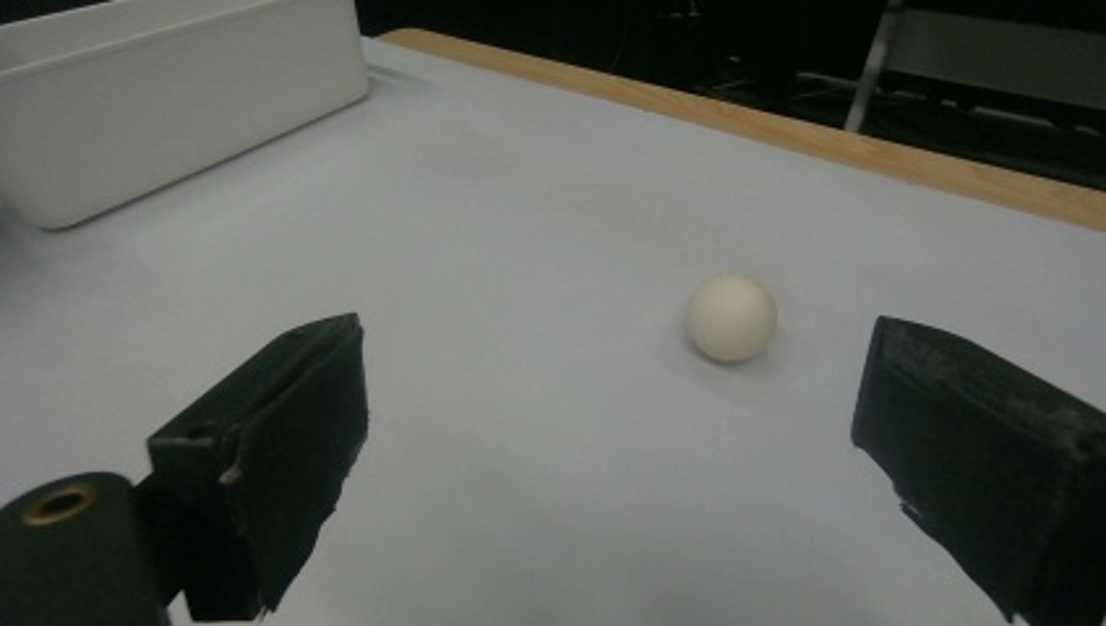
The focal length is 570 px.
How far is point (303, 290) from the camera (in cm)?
31.0
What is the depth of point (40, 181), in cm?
33.0
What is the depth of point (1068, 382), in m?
0.248
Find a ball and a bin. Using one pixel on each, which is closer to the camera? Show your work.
Ball: at (734, 316), depth ≈ 24.4 cm
Bin: at (170, 79), depth ≈ 36.2 cm
Compare the depths: 24.4 < 36.2
Closer to the camera: ball
